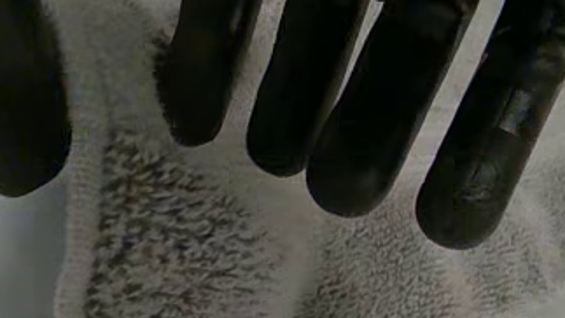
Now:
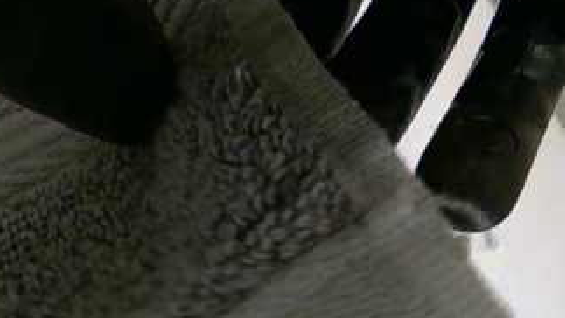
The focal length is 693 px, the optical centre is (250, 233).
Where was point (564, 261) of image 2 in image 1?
out of view
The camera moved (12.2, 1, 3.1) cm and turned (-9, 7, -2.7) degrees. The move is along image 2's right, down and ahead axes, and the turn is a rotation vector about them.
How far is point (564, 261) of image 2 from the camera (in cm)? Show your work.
Match in image 1: out of view, so can't triangulate
Depth ≈ 45.1 cm
